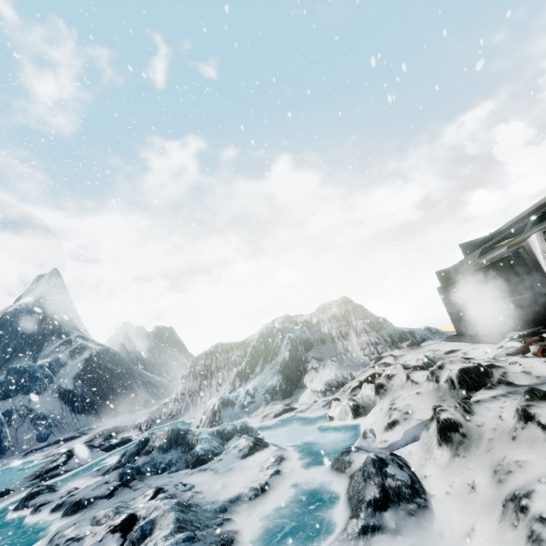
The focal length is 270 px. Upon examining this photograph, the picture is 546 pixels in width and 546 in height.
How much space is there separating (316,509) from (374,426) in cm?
326

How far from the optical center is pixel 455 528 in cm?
356

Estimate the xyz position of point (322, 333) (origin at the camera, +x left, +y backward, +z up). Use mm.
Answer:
(-3799, -21141, -4724)

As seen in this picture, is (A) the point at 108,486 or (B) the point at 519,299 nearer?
(A) the point at 108,486

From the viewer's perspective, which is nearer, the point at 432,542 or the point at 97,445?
the point at 432,542

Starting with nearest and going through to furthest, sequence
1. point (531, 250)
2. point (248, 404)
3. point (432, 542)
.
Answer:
1. point (432, 542)
2. point (531, 250)
3. point (248, 404)

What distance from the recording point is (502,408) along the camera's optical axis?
467 cm

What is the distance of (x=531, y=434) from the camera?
153 inches

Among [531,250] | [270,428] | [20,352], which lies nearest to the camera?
[531,250]

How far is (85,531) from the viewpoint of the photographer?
20.1ft

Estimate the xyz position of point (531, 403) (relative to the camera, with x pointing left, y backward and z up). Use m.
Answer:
(-3.93, -4.16, -1.99)

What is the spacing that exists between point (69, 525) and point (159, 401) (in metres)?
38.0

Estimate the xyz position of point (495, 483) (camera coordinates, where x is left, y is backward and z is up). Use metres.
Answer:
(-3.01, -3.70, -2.85)

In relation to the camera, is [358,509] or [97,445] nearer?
[358,509]

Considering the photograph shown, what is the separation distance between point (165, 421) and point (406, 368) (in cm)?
1839

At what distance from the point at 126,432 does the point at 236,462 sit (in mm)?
17718

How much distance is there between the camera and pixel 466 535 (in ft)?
11.1

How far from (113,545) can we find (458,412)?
22.4 ft

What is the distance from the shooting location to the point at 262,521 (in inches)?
206

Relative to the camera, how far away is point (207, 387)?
23.0m

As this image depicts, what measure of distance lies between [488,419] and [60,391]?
45821mm

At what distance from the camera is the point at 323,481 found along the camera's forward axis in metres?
5.96

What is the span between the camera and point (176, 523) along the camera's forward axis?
193 inches
